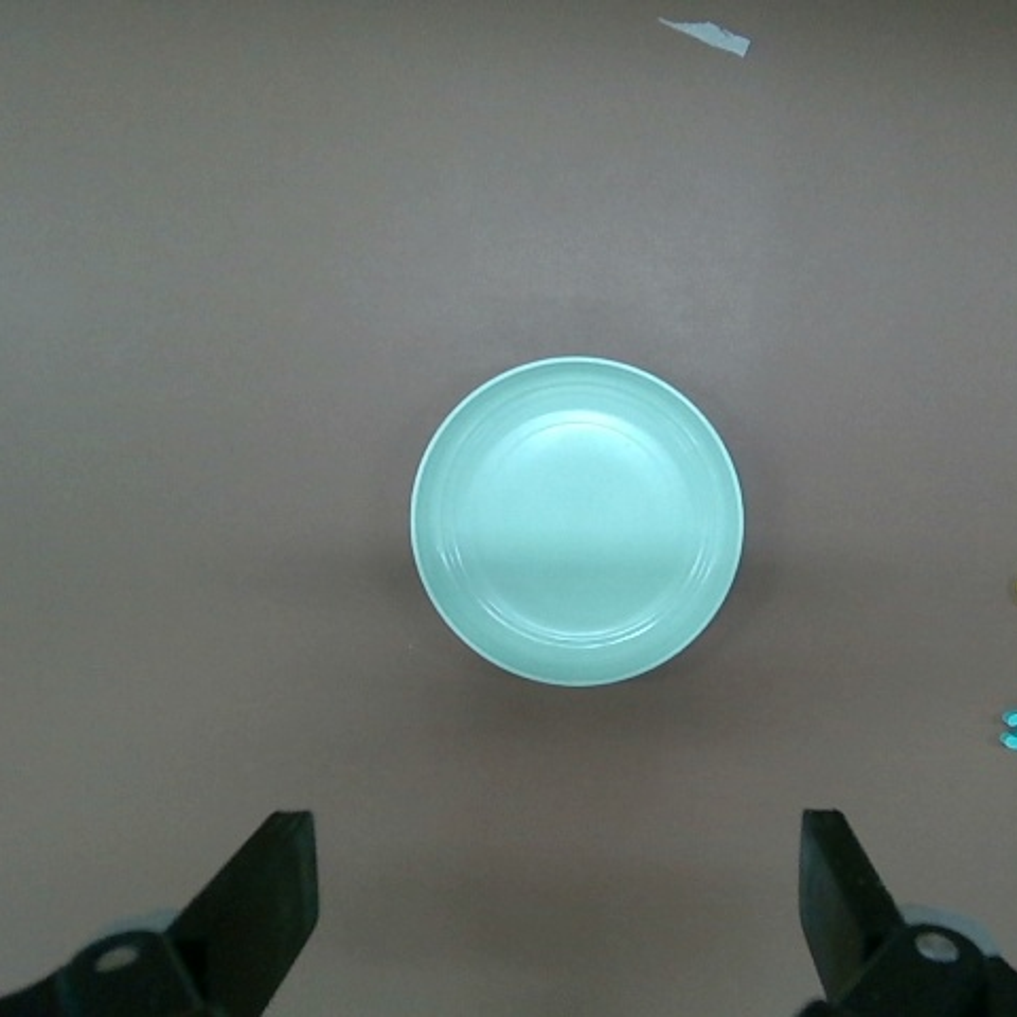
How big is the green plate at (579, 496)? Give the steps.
Actual span ≈ 19.7 cm
Edges: (412, 522), (742, 522)
Span in pixels = 742 - 412 = 330 px
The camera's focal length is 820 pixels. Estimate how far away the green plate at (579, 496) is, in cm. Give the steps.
Distance from the camera = focal length · actual span / span in pixels = 820 · 19.7 / 330 = 49.0 cm
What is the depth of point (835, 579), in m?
0.520
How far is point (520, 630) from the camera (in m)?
0.508
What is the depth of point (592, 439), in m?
0.502
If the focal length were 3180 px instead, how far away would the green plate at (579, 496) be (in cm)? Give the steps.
Distance from the camera = focal length · actual span / span in pixels = 3180 · 19.7 / 330 = 189.8 cm
